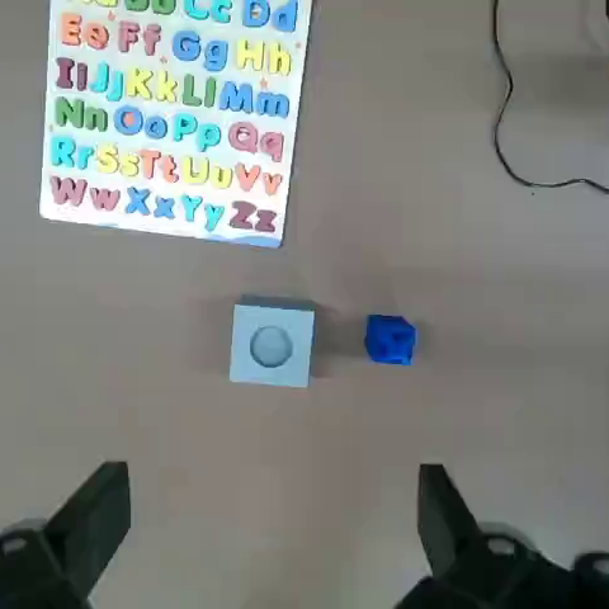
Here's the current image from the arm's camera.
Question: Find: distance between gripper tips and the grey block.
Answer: 41 centimetres in a straight line.

